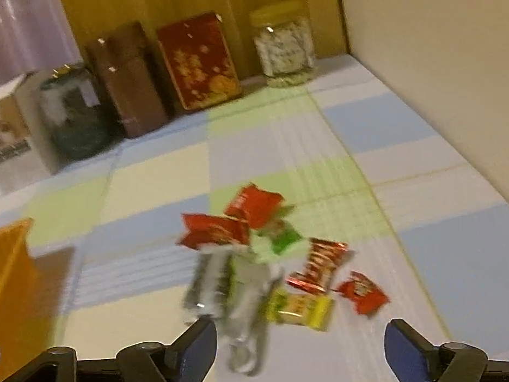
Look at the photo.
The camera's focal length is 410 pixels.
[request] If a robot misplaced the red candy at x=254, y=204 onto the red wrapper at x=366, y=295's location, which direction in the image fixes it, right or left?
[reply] left
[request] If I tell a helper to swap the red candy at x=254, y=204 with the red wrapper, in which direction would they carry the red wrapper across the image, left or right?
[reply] left
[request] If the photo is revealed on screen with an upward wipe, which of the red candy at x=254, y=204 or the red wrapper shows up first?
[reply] the red wrapper
